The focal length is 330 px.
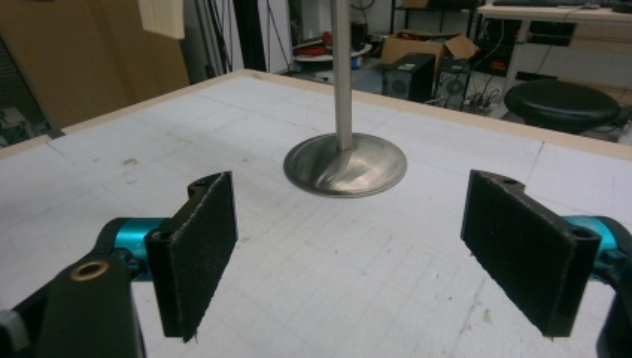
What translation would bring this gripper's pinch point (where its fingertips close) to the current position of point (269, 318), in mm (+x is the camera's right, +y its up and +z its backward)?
(-42, -92, -115)

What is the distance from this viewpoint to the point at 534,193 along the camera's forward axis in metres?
0.327

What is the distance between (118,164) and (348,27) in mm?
337

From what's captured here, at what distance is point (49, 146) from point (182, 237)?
55.9 centimetres

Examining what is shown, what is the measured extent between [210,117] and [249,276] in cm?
35.7

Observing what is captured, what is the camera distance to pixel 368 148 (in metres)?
0.399

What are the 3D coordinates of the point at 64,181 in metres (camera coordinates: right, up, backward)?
(-0.310, -0.003, -0.397)

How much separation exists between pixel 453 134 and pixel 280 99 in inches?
11.97

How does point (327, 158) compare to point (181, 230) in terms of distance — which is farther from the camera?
point (327, 158)

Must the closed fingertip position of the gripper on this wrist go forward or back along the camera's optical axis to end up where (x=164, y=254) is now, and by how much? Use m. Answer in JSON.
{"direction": "back", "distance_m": 0.049}

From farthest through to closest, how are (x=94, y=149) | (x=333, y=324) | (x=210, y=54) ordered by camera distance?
(x=210, y=54) > (x=94, y=149) > (x=333, y=324)

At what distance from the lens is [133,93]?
1.757 meters

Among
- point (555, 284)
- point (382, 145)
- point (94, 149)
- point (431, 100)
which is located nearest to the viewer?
point (555, 284)

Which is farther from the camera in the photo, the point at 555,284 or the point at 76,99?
the point at 76,99

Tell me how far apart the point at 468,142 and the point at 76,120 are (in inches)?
72.01

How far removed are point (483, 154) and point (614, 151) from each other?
0.500 feet

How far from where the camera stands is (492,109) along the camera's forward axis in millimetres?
1909

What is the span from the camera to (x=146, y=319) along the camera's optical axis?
9.10 inches

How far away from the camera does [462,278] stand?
0.246 meters

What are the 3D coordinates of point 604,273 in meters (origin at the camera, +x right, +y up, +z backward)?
(0.059, -0.019, -0.065)

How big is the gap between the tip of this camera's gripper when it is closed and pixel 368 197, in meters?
0.228

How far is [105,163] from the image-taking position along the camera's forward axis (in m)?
0.429

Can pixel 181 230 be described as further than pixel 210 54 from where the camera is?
No

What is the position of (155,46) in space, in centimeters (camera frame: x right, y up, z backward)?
(-87.9, 72.3, -176.9)

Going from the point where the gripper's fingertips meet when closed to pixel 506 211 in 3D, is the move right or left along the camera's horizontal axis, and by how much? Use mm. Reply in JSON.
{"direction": "right", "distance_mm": 40}

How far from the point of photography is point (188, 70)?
2445mm

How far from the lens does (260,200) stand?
34.1 cm
